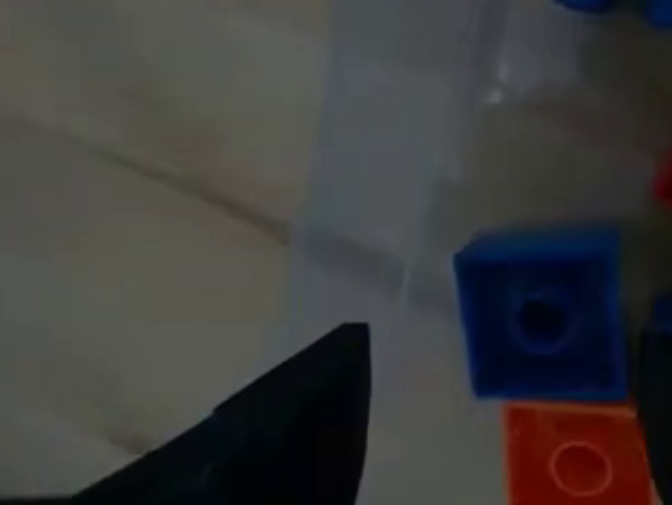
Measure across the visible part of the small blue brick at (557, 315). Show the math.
Actual size ≈ 3.1 cm
Opposite edges: (463, 322), (619, 312)
Apparent size = √((619 − 463)² + (322 − 312)²) = 156 px
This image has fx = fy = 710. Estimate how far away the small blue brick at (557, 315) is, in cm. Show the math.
Distance from the camera = focal length × actual size ÷ apparent size = 710 × 3.1 ÷ 156 = 14.1 cm
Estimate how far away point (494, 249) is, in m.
0.144
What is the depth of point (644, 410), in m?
0.102
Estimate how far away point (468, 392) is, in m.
0.181
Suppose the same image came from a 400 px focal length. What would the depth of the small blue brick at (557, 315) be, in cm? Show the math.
Distance from the camera = focal length × actual size ÷ apparent size = 400 × 3.1 ÷ 156 = 7.9 cm
